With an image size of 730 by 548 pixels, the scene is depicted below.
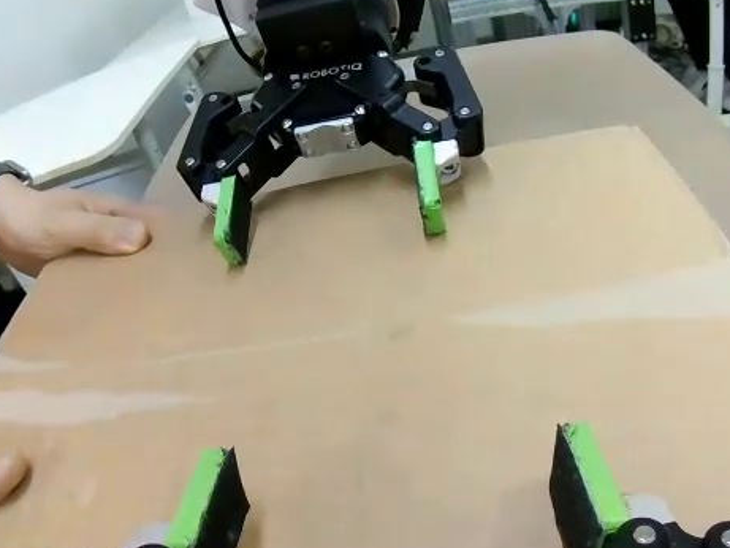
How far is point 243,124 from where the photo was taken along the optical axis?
0.289m

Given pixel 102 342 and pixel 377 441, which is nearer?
pixel 377 441

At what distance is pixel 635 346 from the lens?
16.8 centimetres

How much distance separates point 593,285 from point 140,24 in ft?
7.717

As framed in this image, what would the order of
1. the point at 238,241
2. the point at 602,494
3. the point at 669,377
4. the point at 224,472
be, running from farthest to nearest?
the point at 238,241 → the point at 669,377 → the point at 224,472 → the point at 602,494

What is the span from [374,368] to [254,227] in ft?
0.409

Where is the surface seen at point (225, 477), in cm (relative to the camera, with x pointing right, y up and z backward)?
(-3.2, -4.8, -12.6)

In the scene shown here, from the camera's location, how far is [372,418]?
17.1 centimetres

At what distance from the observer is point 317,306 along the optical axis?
22.6 cm

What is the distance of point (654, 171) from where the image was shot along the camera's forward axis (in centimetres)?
23.4

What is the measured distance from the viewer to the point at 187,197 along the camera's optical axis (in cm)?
54.8

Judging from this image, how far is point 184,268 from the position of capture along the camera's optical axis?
271 millimetres

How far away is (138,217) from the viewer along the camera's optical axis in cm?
32.2

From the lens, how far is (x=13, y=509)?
0.165 metres

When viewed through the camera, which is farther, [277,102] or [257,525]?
[277,102]

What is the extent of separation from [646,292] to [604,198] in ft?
0.199

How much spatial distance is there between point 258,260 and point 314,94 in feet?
0.322

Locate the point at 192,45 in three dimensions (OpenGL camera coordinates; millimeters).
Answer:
(-363, 486, -1115)

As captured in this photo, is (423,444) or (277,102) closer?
(423,444)

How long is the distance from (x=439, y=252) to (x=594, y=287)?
6.7cm

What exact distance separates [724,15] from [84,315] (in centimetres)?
181.4

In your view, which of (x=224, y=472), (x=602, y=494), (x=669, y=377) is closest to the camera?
(x=602, y=494)

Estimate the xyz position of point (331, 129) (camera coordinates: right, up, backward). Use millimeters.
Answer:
(-16, 73, -282)
